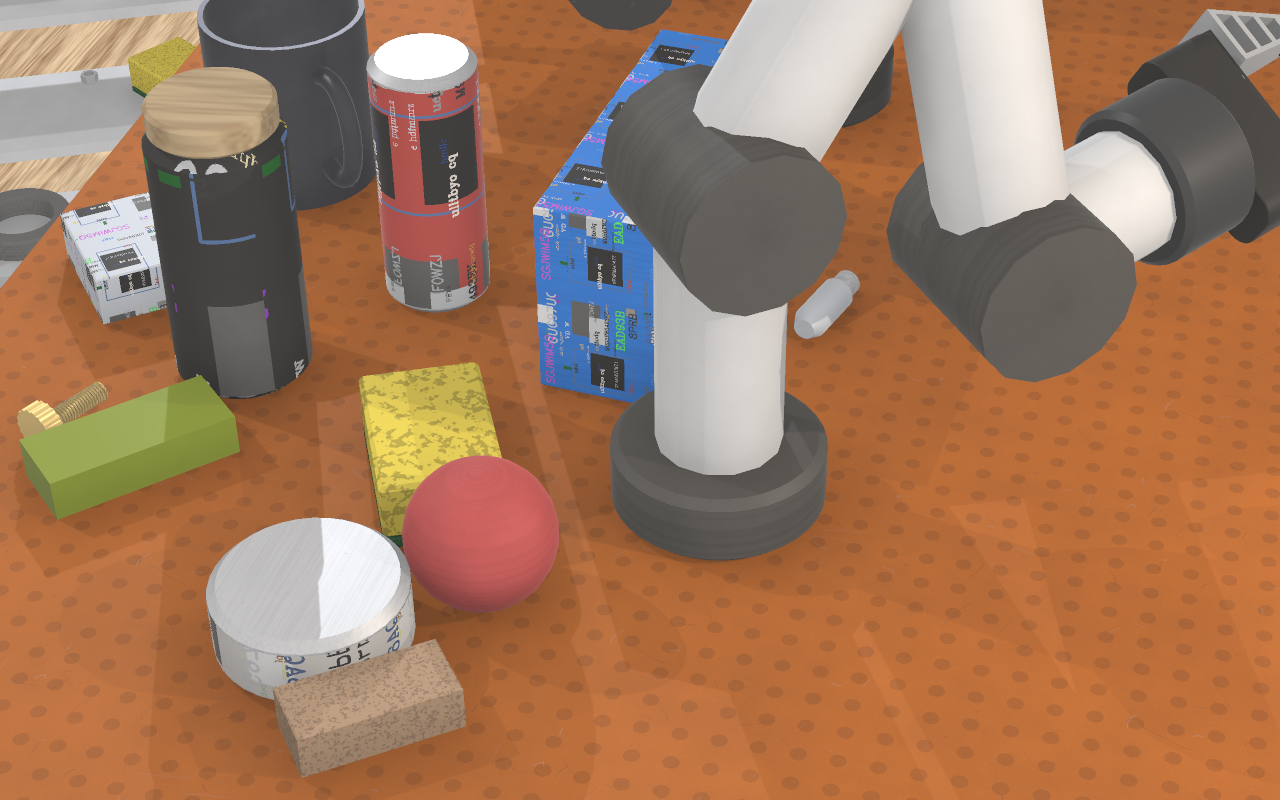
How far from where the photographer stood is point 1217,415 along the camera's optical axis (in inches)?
44.32

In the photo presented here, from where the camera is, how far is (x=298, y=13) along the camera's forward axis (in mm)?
1299

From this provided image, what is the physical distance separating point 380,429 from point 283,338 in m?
0.091

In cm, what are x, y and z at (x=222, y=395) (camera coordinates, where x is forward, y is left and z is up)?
(113.6, 19.9, 0.2)

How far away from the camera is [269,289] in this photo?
1107mm

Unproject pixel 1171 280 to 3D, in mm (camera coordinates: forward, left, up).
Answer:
(1216, -272, 61)

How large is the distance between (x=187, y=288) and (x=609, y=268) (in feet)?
0.644

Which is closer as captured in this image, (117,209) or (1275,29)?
(1275,29)

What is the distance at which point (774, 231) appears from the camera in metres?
0.954

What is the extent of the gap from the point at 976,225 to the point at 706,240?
116 millimetres

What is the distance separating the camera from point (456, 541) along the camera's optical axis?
0.979m

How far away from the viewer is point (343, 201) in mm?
1284

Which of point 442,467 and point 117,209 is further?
point 117,209

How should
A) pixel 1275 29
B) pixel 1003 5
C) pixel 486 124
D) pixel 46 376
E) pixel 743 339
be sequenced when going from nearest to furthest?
pixel 1003 5
pixel 743 339
pixel 1275 29
pixel 46 376
pixel 486 124

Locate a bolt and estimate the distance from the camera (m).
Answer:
(61, 413), 1.111 m

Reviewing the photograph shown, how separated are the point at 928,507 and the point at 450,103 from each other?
29.5 centimetres

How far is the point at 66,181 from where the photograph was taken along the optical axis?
271.0 centimetres

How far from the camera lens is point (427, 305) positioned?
1.193 meters

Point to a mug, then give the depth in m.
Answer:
(304, 83), 1.232 m
